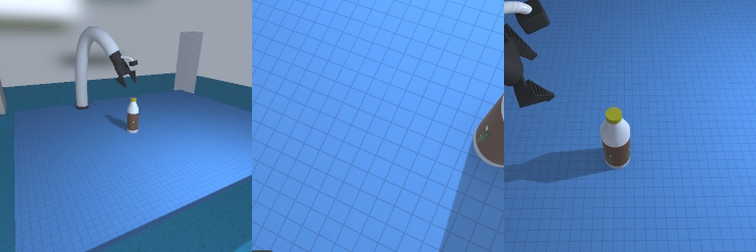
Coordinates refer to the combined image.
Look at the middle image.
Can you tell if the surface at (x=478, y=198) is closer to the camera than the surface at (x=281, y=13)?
Yes.
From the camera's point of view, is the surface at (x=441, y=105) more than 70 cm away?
No.
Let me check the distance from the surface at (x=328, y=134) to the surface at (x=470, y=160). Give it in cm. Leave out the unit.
17.2
